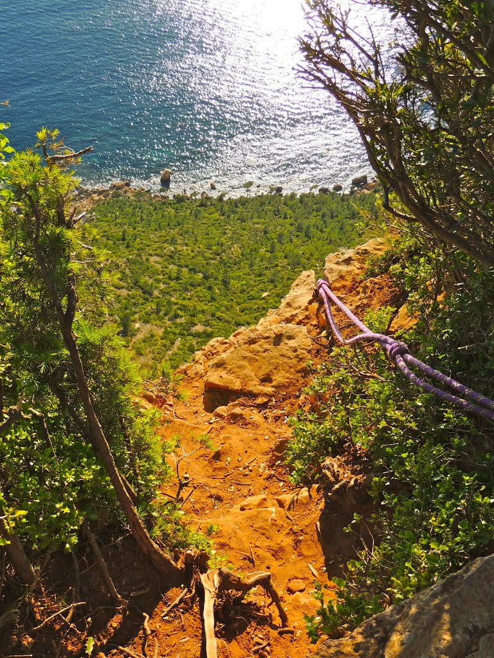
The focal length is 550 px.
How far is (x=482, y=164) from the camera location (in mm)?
3365

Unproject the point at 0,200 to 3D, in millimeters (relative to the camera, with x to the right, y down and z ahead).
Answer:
(-1444, -751, 3225)

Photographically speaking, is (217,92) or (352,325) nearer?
(352,325)

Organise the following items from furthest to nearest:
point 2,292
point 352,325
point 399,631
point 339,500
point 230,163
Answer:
point 230,163 > point 352,325 > point 339,500 > point 2,292 > point 399,631

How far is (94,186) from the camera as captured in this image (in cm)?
3594

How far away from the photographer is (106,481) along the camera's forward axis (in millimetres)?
3564

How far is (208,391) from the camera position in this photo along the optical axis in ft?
25.7

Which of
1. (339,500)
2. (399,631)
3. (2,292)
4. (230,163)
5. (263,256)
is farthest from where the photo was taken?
(230,163)

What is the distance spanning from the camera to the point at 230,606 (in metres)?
3.87

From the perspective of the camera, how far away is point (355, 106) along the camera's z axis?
3.74 m

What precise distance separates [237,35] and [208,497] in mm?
48355

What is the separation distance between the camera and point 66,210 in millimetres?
3320

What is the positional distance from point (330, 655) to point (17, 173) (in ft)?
9.51

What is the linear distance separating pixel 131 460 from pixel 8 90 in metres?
45.4

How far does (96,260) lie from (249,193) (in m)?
32.5

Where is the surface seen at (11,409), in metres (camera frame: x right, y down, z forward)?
(-1.09, 0.37, 2.55)

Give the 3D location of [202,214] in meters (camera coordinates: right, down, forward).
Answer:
(-2.58, -6.68, 32.25)

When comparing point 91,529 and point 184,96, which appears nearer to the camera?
point 91,529

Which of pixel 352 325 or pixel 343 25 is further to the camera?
pixel 352 325

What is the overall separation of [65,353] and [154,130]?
39.1m

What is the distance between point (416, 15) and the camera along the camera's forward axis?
3.23 metres

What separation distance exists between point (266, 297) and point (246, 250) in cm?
678

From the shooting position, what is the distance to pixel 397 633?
2.33m
